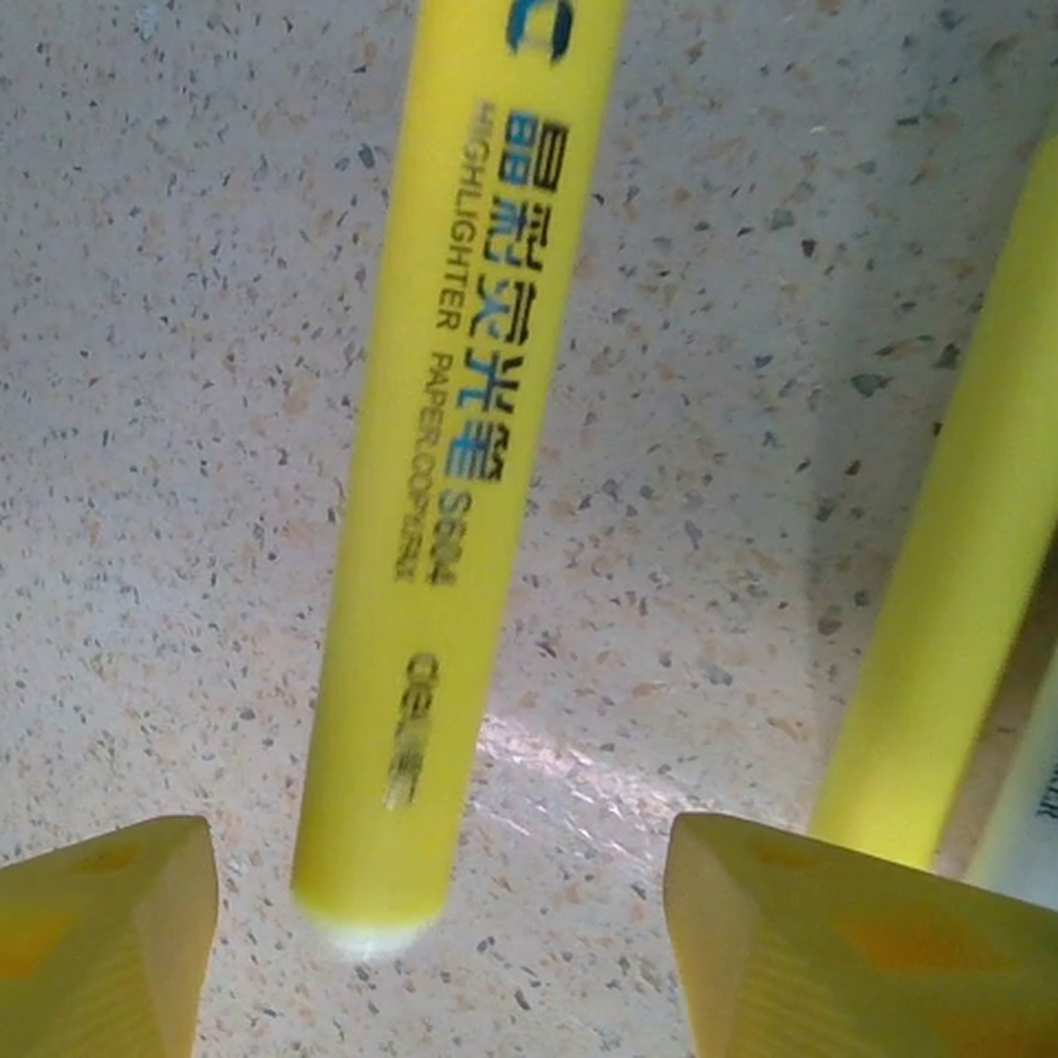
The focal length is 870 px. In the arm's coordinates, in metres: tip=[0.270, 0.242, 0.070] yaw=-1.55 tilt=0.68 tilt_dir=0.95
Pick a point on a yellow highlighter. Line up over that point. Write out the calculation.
Yellow highlighter: pixel (1048, 342)
Going straight down, the gripper lands at: (637, 721)
Offset right in the picture ~ 0.053 m
Offset up in the picture ~ 0.056 m
Picture right, in the arm's axes = (cos(yaw), sin(yaw)) = (cos(-1.55), sin(-1.55)) = (0.021, -1.000)
Picture up, in the arm's axes = (-sin(yaw), cos(yaw)) = (1.000, 0.021)
Move = offset right * picture right + offset up * picture up = 0.053 * (0.021, -1.000) + 0.056 * (1.000, 0.021) = (0.057, -0.052) m
New position = tip + move = (0.270, 0.242) + (0.057, -0.052) = (0.327, 0.190) m
Length of the move = sqrt(0.057**2 + (-0.052)**2) = 0.077 m
Lined up before moving (within 0.02 m)? 0.077 >= 0.02, so no
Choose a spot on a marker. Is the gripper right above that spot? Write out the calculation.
Marker: pixel (1052, 849)
Going straight down, the gripper lands at: (637, 721)
Offset right in the picture ~ 0.056 m
Offset up in the picture ~ -0.004 m
Picture right, in the arm's axes = (cos(yaw), sin(yaw)) = (cos(-1.55), sin(-1.55)) = (0.021, -1.000)
Picture up, in the arm's axes = (-sin(yaw), cos(yaw)) = (1.000, 0.021)
Move = offset right * picture right + offset up * picture up = 0.056 * (0.021, -1.000) + (-0.004) * (1.000, 0.021) = (-0.003, -0.056) m
New position = tip + move = (0.270, 0.242) + (-0.003, -0.056) = (0.267, 0.186) m
Length of the move = sqrt((-0.003)**2 + (-0.056)**2) = 0.056 m
Lined up (within 0.02 m)? 0.056 >= 0.02, so no
